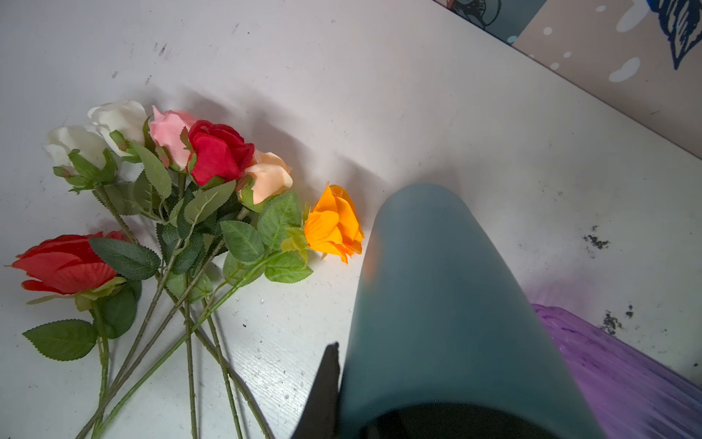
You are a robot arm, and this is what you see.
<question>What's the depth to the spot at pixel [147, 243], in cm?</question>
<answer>27.7</answer>
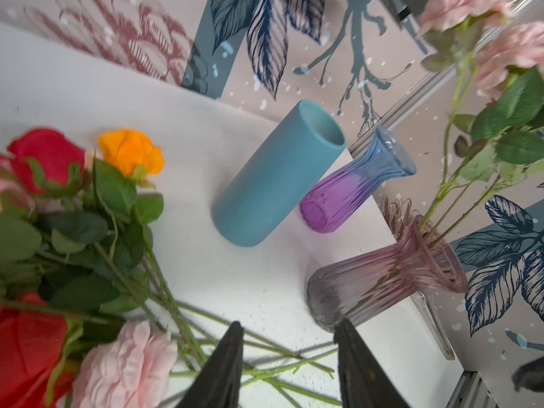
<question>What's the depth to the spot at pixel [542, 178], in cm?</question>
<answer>48.6</answer>
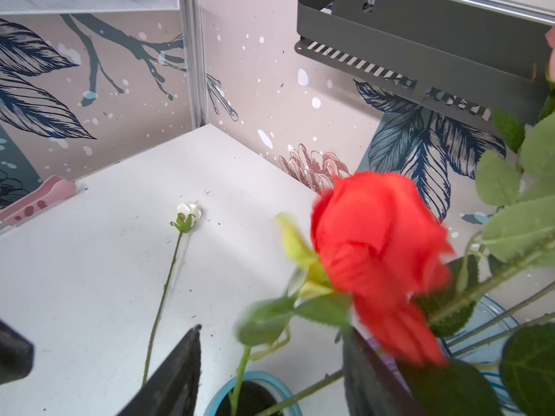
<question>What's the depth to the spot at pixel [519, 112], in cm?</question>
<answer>24.5</answer>
